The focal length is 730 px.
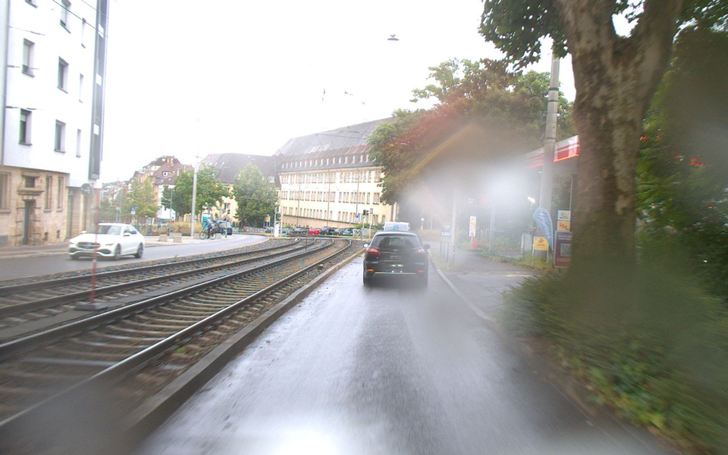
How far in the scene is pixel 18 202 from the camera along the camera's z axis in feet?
113

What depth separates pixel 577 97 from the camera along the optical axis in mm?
9093

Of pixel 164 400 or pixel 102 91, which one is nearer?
pixel 164 400

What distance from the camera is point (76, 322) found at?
392 inches

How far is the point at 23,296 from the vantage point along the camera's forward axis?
46.5ft

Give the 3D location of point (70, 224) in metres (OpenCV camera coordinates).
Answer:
(-17.97, -0.19, 45.74)

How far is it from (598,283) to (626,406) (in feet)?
8.31

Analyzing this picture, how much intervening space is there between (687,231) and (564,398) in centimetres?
966

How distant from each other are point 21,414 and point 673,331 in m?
5.49

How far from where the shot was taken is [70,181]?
4191 centimetres

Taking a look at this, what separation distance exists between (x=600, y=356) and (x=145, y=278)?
16.6 m

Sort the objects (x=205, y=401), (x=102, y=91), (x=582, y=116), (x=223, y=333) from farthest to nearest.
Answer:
(x=102, y=91) > (x=223, y=333) > (x=582, y=116) > (x=205, y=401)

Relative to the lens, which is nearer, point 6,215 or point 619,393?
point 619,393

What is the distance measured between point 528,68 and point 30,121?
87.2ft

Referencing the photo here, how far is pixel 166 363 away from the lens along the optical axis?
27.2 feet

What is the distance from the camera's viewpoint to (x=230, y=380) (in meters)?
7.30

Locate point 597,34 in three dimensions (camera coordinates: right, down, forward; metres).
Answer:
(2.89, -2.29, 8.94)

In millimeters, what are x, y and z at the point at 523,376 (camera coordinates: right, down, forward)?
(1638, 1462, 7414)

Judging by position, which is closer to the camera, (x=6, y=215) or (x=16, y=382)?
(x=16, y=382)

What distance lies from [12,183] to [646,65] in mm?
31617

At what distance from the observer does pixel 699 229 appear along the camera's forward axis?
14.7 m

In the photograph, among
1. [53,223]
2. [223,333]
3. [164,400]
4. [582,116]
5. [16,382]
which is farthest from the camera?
[53,223]

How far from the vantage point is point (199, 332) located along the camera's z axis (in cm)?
1037
